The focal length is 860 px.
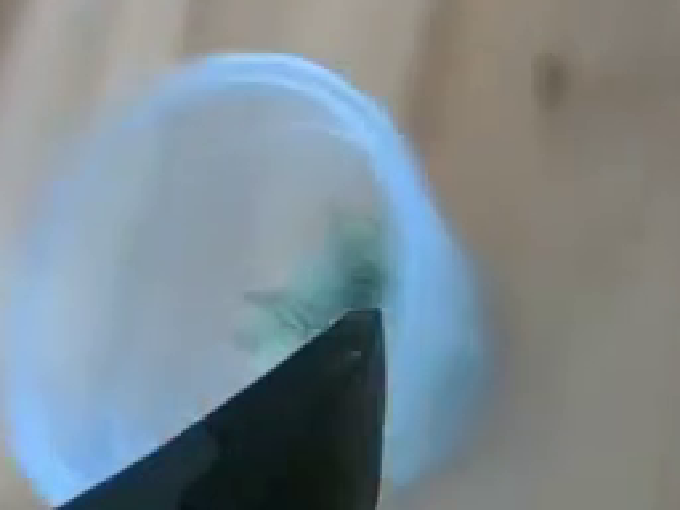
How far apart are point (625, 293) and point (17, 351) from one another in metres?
0.15

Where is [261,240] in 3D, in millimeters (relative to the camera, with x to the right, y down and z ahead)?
(-24, -5, 287)

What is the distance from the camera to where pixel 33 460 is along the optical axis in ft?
0.63

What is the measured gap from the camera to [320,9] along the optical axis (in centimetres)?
30.3

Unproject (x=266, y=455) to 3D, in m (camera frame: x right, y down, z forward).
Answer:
(-0.005, 0.016, 0.071)

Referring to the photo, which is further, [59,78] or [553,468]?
[59,78]

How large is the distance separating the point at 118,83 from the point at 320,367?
0.27 meters

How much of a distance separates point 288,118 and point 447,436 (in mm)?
99

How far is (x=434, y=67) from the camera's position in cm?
27.5

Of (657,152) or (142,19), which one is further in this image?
(142,19)

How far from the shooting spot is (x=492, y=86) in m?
0.26

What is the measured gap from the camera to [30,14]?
0.37 meters

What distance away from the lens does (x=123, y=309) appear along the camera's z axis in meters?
0.26

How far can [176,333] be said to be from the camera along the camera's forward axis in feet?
0.95

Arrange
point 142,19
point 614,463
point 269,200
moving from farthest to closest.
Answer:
point 142,19 > point 269,200 > point 614,463

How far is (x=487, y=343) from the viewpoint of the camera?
242 mm

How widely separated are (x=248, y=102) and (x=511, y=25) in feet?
0.34

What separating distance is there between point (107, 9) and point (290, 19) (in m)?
0.09

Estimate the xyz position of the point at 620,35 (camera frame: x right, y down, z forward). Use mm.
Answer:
(84, -66, 247)

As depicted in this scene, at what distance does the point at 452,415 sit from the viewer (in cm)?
24.1

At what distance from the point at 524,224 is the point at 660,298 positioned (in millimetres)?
45

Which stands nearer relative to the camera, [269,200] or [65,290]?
[65,290]

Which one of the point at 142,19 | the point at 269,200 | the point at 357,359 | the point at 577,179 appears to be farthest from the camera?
the point at 142,19
